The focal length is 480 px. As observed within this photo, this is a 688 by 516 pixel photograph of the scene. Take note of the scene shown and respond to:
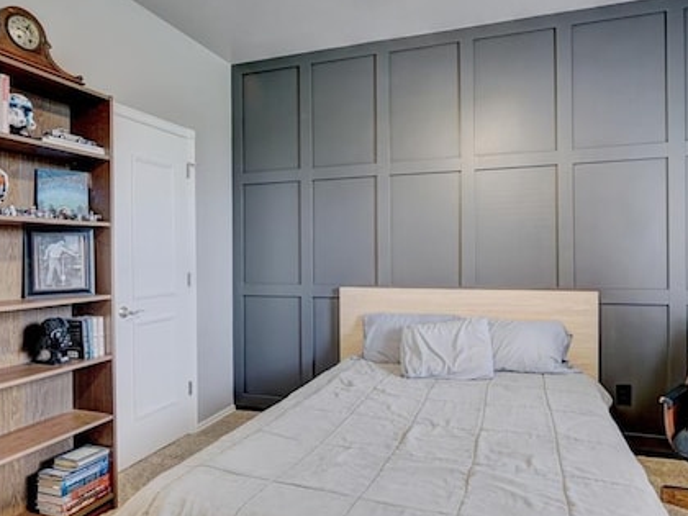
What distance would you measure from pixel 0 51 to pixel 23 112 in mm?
238

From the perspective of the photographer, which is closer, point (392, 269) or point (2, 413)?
point (2, 413)

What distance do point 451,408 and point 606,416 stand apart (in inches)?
26.0

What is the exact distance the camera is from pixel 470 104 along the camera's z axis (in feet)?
10.7

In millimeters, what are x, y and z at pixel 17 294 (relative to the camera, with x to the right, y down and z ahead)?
(-1474, 162, 2270)

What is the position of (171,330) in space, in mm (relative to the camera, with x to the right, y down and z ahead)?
(-1128, 472, 3249)

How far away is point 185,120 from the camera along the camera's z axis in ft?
11.3

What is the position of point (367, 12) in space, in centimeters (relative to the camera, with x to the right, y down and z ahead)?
(16, -157, 306)

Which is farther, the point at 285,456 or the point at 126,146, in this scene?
the point at 126,146

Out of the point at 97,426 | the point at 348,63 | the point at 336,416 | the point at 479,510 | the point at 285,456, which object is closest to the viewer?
the point at 479,510

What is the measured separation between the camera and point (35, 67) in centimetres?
209

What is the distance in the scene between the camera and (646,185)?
9.47ft

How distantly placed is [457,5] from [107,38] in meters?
2.08

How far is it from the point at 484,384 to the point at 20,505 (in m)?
2.28

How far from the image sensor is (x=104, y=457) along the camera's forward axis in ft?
7.97

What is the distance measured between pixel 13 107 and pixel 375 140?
218cm

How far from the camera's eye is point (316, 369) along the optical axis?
3.72 metres

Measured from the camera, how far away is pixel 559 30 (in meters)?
3.02

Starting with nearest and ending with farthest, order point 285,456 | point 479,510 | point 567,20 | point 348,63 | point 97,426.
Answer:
point 479,510 → point 285,456 → point 97,426 → point 567,20 → point 348,63

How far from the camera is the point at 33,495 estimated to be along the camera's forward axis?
2340 mm

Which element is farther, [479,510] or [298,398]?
[298,398]

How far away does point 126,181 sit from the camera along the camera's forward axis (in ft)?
9.38

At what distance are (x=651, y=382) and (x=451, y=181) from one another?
1.79 meters
